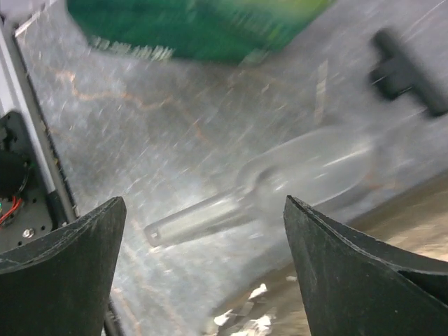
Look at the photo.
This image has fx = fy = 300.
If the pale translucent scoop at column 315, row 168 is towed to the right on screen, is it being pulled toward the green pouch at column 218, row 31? no
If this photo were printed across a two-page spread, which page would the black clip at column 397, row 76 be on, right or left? right
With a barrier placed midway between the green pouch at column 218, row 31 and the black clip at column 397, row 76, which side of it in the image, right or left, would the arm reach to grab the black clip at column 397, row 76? right
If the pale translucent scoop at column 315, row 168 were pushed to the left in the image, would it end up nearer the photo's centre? yes
